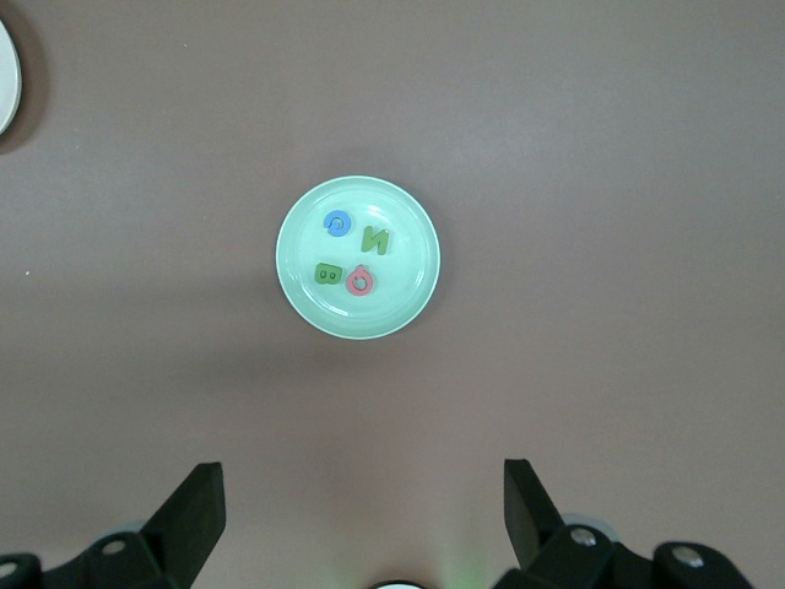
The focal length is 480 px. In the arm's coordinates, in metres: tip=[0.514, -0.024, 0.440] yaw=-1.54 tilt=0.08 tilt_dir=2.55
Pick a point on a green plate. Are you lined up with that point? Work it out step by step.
Green plate: pixel (358, 258)
Spot straight below the gripper: (399, 280)
Error right in the image ≈ -0.051 m
Error up in the image ≈ 0.029 m
Image right, in the arm's axes = (cos(yaw), sin(yaw)) = (cos(-1.54), sin(-1.54)) = (0.031, -1.000)
Image up, in the arm's axes = (-sin(yaw), cos(yaw)) = (1.000, 0.031)
Move = error right × image right + error up × image up = -0.051 × (0.031, -1.000) + 0.029 × (1.000, 0.031) = (0.027, 0.052) m
Target = tip + move = (0.514, -0.024) + (0.027, 0.052) = (0.541, 0.028) m
Distance to move = √(0.027² + 0.052²) = 0.059 m
Lined up (within 0.02 m)? 0.059 ≥ 0.02, so no
